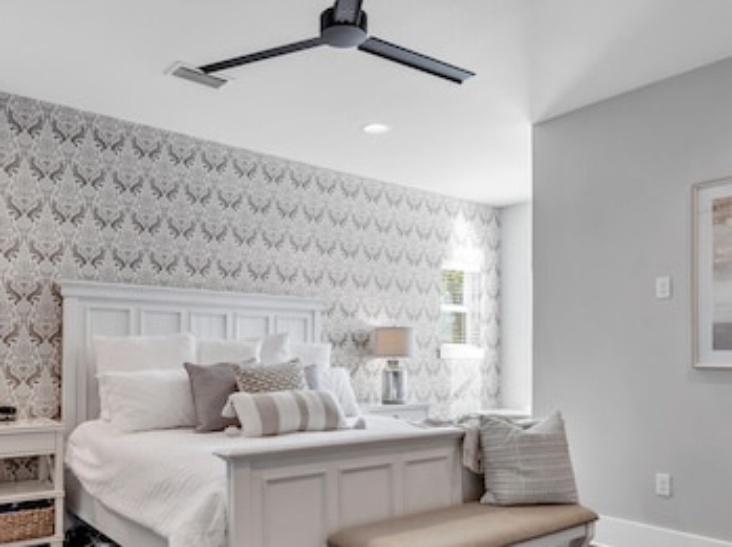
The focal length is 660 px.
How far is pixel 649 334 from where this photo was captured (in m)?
3.66

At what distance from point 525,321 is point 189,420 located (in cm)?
386

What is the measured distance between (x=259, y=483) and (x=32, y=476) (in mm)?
2127

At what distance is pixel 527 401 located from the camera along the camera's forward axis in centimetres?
640

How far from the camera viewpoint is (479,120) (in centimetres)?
437

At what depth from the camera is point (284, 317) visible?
482 centimetres

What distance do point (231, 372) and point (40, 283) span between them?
1.33m

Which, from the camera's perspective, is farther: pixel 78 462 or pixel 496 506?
pixel 78 462

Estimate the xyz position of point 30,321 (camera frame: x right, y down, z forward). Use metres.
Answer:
(-1.96, 0.29, 3.77)

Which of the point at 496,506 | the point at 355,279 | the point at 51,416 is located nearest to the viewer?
the point at 496,506

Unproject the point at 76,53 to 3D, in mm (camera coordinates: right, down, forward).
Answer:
(-1432, -1062, 3380)

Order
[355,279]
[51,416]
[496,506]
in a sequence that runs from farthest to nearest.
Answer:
[355,279] > [51,416] > [496,506]

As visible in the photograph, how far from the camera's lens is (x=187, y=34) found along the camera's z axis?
3229 millimetres

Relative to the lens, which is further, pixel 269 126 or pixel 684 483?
pixel 269 126

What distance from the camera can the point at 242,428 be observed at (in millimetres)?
3070

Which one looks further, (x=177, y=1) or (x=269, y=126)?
(x=269, y=126)

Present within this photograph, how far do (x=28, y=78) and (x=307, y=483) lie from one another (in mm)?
2752

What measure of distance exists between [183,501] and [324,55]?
2266 millimetres

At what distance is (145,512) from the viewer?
2572mm

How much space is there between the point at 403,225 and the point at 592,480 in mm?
2822

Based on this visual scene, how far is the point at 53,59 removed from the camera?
3443 mm

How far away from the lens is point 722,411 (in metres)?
3.31

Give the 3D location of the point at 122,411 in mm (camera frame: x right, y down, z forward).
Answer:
(-1295, 743, 3387)
